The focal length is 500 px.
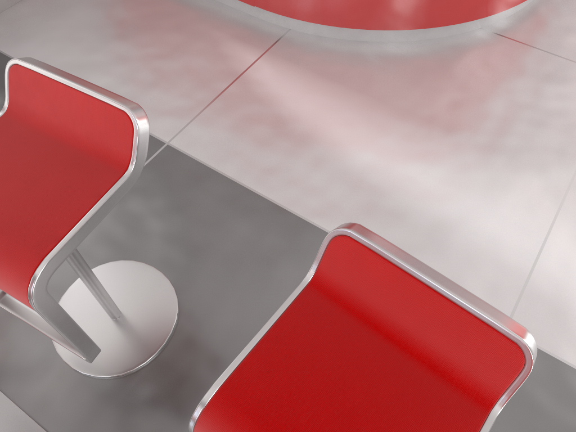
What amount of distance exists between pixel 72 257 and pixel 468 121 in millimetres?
1710

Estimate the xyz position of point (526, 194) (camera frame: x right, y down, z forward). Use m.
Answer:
(0.95, -0.08, 1.98)

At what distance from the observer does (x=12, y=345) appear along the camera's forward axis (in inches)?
64.7

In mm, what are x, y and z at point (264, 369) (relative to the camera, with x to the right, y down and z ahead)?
(-40, 263, 857)

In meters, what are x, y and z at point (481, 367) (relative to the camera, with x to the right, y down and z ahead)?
(0.32, 0.25, 0.82)

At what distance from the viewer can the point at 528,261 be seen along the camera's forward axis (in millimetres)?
1814

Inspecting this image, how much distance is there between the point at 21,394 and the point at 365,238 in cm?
129

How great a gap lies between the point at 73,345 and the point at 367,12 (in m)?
1.93

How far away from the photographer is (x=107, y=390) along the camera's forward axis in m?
1.56

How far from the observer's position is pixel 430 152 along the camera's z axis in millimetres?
2107

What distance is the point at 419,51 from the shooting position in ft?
8.12

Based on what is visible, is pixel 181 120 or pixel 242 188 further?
pixel 181 120

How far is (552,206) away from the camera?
1.95 meters

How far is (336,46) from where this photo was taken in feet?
8.20

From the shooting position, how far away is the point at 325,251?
92 cm

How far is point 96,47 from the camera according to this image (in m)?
2.50

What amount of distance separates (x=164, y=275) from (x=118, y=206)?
1.25 feet

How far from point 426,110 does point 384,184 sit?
18.9 inches

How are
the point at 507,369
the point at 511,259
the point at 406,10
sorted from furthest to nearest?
1. the point at 406,10
2. the point at 511,259
3. the point at 507,369

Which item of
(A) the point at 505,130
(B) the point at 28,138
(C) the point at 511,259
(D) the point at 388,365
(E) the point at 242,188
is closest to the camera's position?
(D) the point at 388,365

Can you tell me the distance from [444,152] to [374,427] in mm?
1528

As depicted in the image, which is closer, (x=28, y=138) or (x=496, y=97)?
(x=28, y=138)
